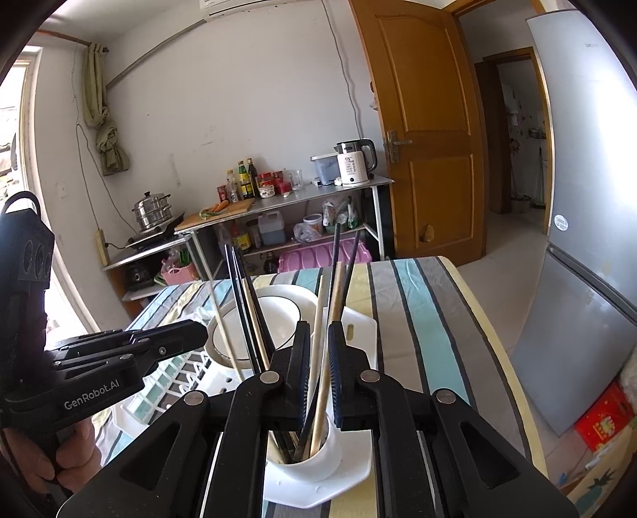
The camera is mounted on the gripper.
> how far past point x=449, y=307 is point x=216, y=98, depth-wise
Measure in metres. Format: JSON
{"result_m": 0.91}
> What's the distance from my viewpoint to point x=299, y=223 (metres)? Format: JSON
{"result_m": 1.61}
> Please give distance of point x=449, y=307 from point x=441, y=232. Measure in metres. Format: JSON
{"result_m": 1.35}
